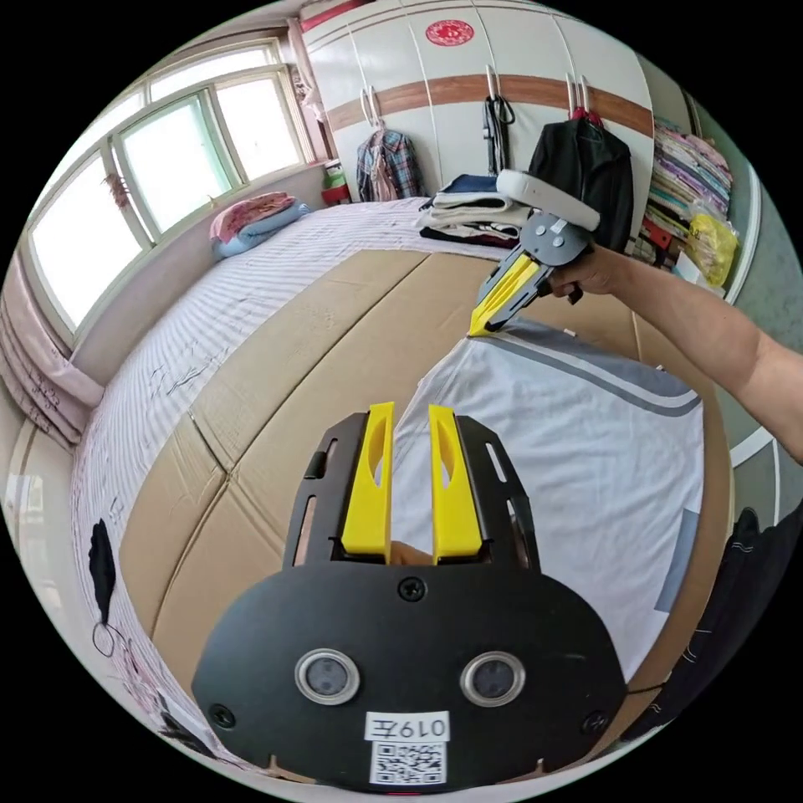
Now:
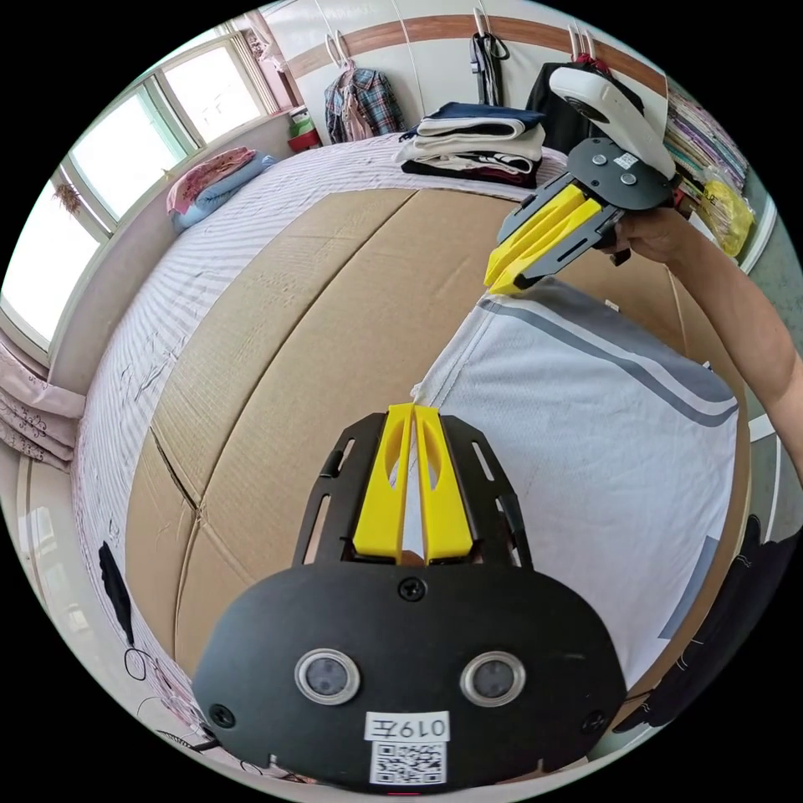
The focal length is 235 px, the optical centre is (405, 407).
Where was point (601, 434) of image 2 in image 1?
[557, 416]
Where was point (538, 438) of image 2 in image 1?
[506, 417]
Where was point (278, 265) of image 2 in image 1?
[322, 301]
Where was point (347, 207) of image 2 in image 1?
[376, 262]
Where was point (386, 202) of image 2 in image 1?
[407, 261]
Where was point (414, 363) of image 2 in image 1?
[421, 370]
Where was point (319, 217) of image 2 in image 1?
[354, 267]
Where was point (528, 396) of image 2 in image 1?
[499, 390]
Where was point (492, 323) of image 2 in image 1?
[474, 350]
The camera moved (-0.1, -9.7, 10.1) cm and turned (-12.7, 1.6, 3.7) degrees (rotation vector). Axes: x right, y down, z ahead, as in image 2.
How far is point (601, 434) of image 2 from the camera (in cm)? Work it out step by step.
Same point in image 1: (557, 416)
Lens distortion: too large to triangulate
Depth by eye ≈ 20.0 cm
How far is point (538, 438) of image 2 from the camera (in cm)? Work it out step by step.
Same point in image 1: (506, 417)
Lens distortion: too large to triangulate
Depth by eye ≈ 21.4 cm
